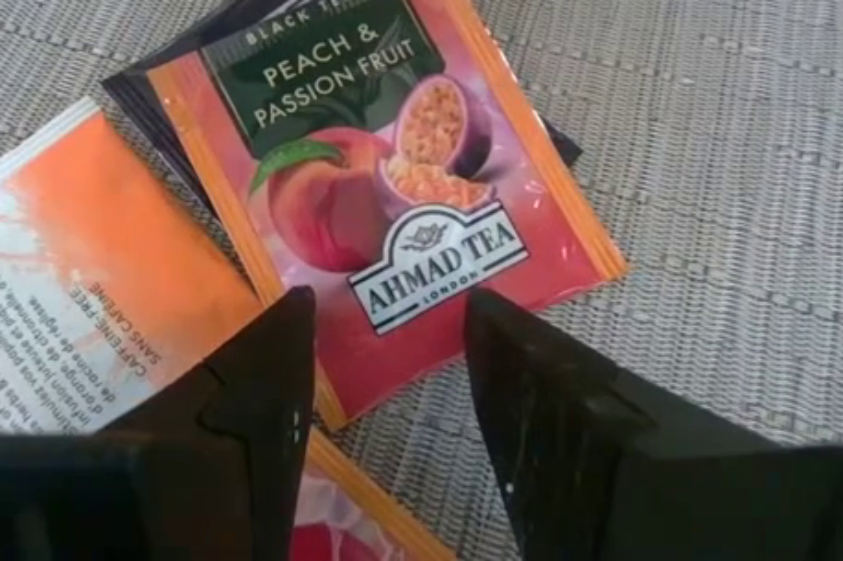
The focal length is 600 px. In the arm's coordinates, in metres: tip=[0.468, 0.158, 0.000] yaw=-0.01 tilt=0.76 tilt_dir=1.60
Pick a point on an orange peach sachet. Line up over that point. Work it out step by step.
Orange peach sachet: pixel (387, 175)
Going straight down, the gripper lands at: (396, 332)
Offset right in the picture ≈ -0.001 m
Offset up in the picture ≈ 0.028 m
Picture right, in the arm's axes = (cos(yaw), sin(yaw)) = (cos(-0.01), sin(-0.01)) = (1.000, -0.010)
Picture up, in the arm's axes = (-sin(yaw), cos(yaw)) = (0.010, 1.000)
Move = offset right · picture right + offset up · picture up = -0.001 · (1.000, -0.010) + 0.028 · (0.010, 1.000) = (-0.001, 0.028) m
Target = tip + move = (0.468, 0.158) + (-0.001, 0.028) = (0.467, 0.186) m
Length of the move = √((-0.001)² + 0.028²) = 0.028 m
Lined up to begin with (within 0.02 m)? 0.028 ≥ 0.02, so no
